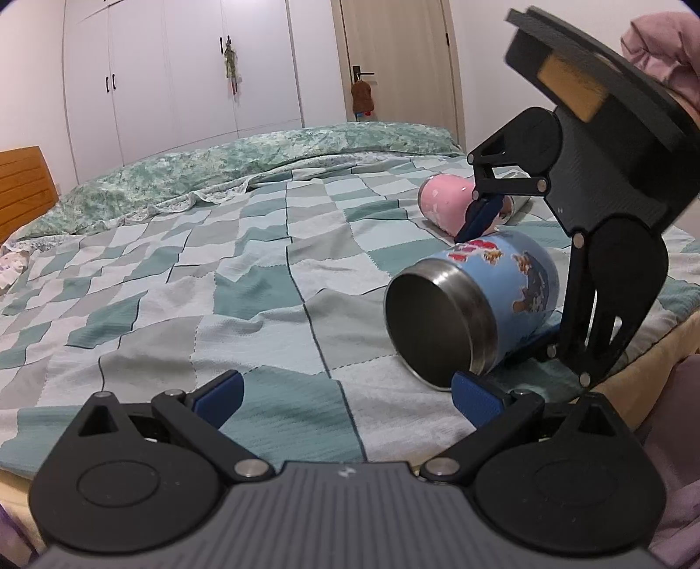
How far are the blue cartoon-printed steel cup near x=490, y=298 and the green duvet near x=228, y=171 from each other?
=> 963 millimetres
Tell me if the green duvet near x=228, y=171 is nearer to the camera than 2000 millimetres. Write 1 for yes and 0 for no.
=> 1
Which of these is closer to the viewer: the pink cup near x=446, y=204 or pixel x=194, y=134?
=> the pink cup near x=446, y=204
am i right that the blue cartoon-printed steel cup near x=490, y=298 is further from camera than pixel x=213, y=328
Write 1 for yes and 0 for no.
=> 0
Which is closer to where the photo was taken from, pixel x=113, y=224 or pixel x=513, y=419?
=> pixel x=513, y=419
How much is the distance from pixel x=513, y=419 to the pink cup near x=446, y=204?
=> 353 millimetres
